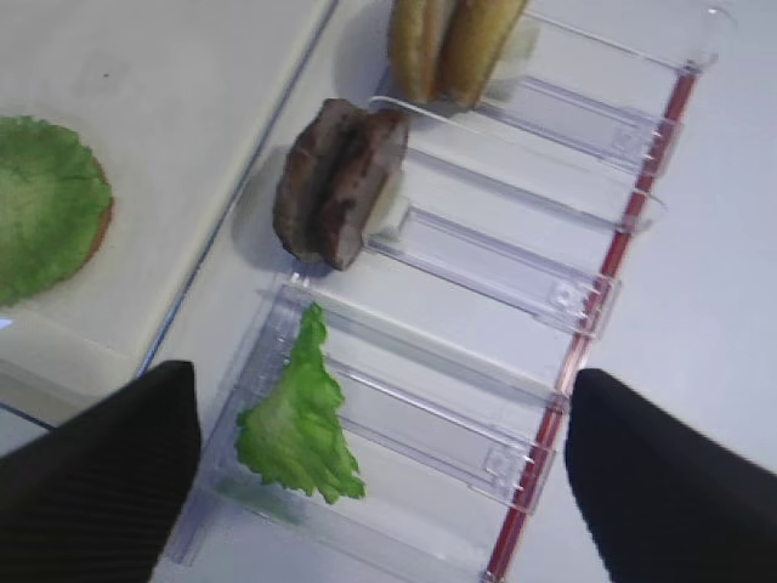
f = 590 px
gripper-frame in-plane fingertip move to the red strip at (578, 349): Right by 113 millimeters, then down by 104 millimeters.
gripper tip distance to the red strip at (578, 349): 257 millimeters.
